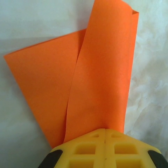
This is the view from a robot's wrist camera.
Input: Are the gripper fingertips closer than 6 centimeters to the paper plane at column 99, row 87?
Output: Yes.
